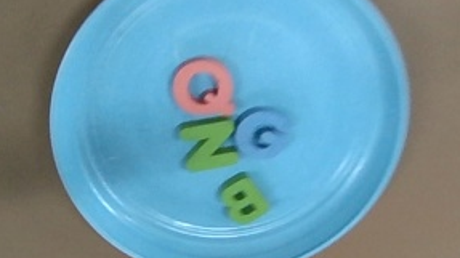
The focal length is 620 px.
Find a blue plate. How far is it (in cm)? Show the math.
Pixel: (286, 103)
Edge pixels: (52, 112), (407, 112)
Size in the image = 407 - 52 = 355 px
Real size: about 19.5 cm
Depth = focal length * real size / size in the image = 620 * 19.5 / 355 = 34.1 cm
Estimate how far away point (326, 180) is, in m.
0.389
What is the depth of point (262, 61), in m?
0.351
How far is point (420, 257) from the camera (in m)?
0.438
